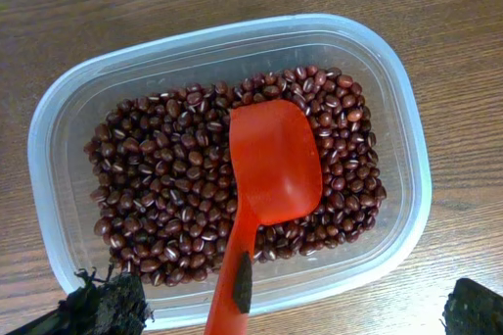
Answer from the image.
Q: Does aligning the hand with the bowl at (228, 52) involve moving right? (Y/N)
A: N
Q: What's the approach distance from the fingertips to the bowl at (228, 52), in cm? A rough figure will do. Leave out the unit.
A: 7
